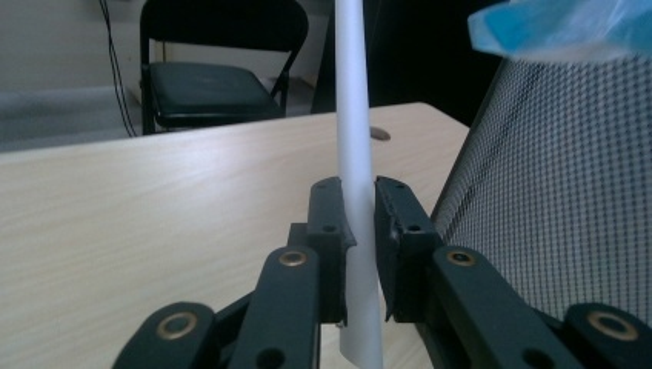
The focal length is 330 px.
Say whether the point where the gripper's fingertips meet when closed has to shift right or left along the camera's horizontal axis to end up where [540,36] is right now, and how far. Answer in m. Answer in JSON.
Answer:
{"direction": "right", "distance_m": 0.089}

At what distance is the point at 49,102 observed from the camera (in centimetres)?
142.0

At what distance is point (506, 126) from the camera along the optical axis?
0.20 m

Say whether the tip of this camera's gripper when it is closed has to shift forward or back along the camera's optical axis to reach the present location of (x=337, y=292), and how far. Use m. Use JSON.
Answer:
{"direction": "back", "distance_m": 0.034}

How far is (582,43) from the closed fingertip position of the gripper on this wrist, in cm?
10.3

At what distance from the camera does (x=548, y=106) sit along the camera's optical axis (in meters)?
0.17

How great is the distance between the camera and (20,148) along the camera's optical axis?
1.25 metres

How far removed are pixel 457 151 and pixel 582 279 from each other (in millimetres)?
466

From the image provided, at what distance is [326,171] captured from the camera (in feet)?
1.50

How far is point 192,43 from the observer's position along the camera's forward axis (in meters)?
0.89

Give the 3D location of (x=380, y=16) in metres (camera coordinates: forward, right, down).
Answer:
(1.497, 0.253, -0.758)

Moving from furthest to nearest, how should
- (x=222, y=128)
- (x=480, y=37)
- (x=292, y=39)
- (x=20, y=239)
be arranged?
(x=292, y=39), (x=222, y=128), (x=20, y=239), (x=480, y=37)

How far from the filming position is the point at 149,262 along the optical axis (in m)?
0.28

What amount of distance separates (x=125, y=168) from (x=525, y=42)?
0.38 meters

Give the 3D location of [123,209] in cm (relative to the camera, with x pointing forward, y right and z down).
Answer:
(31.9, -19.4, 2.5)

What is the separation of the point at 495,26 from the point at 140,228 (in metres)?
0.32

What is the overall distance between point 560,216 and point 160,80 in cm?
114.1

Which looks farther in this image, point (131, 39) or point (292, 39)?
point (131, 39)

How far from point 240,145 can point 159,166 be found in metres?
0.11

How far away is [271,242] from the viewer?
1.088 feet

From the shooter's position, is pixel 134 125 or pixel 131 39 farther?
pixel 134 125

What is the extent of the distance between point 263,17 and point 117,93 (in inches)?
26.39

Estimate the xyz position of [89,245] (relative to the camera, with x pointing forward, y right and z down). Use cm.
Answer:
(28.0, -19.9, 5.2)

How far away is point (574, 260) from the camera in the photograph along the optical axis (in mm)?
183

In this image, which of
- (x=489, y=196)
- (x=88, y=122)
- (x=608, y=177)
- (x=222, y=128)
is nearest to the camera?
(x=608, y=177)

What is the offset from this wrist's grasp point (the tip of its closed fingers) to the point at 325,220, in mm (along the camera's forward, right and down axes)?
(-32, -11, 2)

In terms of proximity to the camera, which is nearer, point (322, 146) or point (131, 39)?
point (322, 146)
